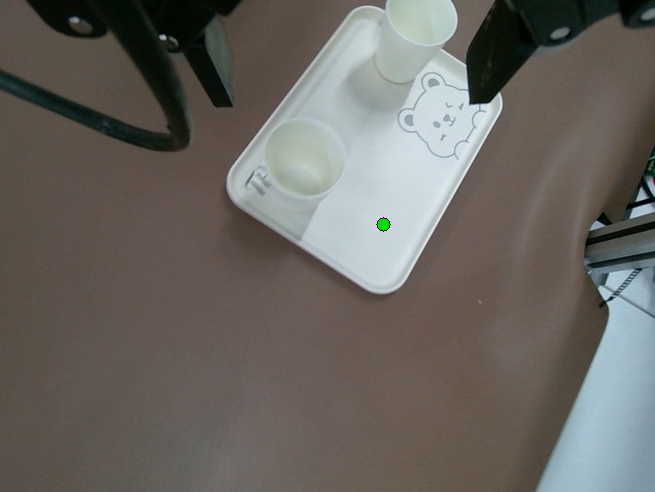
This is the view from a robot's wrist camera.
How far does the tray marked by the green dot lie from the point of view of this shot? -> 44.1 centimetres
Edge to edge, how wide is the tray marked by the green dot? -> 22.2 centimetres
